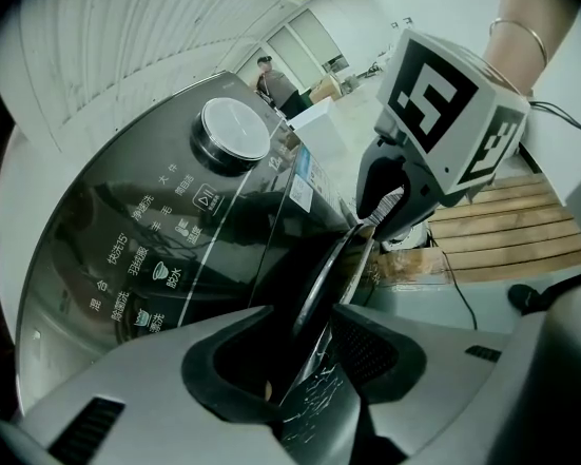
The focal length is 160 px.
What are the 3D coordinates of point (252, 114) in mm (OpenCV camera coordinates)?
(-37, -111, 129)

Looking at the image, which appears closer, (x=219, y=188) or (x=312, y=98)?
(x=219, y=188)

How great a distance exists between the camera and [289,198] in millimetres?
162

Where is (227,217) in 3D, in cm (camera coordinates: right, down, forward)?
(-4.6, -1.0, 11.1)

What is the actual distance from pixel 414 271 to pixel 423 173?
2.478ft

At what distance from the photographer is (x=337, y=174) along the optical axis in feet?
6.23

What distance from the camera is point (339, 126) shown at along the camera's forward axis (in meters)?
1.92

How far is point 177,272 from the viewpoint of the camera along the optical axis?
83 millimetres

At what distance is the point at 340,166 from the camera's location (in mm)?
1959

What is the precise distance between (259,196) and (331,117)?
7.501 ft

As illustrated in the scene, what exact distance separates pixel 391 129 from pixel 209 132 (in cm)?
13.8

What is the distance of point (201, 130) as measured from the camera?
0.10 m

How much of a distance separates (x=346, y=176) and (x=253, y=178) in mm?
1894

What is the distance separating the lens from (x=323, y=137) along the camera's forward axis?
1.98m

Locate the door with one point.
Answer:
(322, 278)

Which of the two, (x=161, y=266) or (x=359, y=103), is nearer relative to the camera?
(x=161, y=266)

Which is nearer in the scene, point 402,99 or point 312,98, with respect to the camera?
point 402,99

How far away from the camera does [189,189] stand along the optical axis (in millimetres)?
95
